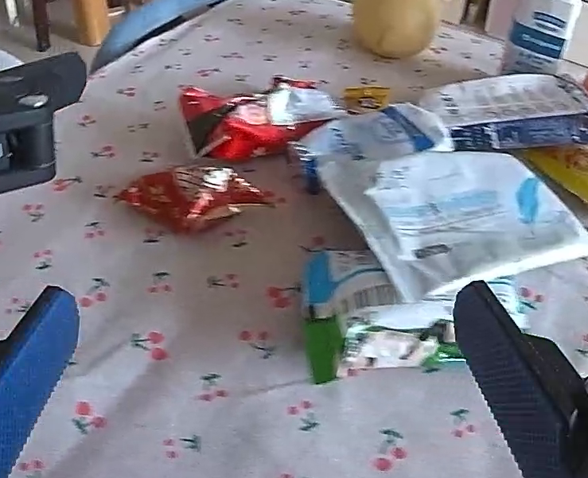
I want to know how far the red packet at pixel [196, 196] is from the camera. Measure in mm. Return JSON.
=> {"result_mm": 232}
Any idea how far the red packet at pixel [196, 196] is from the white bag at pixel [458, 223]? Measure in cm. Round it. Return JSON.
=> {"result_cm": 13}
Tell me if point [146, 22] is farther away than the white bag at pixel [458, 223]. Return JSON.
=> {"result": true}
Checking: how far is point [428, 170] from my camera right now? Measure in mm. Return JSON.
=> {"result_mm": 248}
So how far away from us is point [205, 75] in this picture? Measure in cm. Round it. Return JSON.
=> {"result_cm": 37}
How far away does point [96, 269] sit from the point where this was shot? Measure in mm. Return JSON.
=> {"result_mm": 234}
